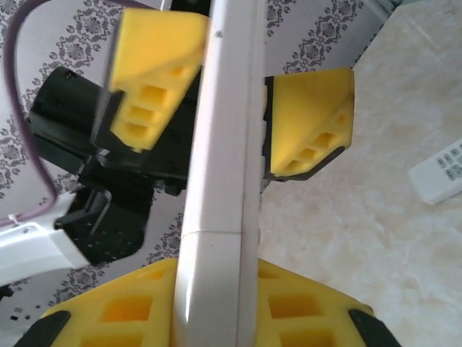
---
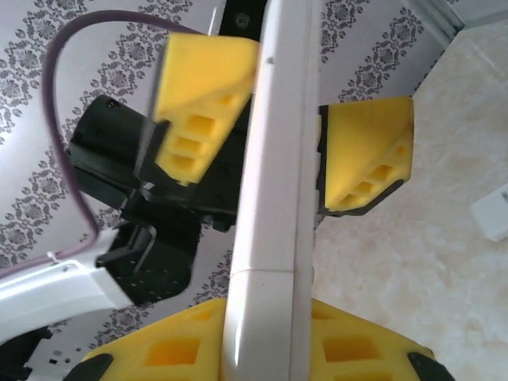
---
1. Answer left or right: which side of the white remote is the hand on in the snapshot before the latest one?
left
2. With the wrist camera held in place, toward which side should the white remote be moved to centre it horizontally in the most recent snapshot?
left
